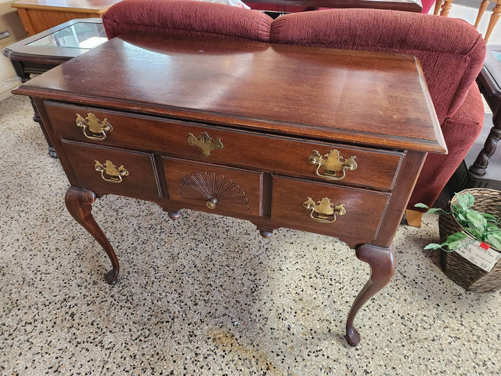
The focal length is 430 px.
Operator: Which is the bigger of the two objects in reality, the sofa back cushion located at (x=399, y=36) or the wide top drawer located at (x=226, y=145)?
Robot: wide top drawer
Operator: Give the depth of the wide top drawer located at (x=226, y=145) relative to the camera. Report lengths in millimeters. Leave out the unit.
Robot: 946
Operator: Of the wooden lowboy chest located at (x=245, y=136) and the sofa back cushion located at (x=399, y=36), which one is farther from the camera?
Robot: sofa back cushion
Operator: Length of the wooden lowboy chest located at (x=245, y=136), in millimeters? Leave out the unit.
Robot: 997
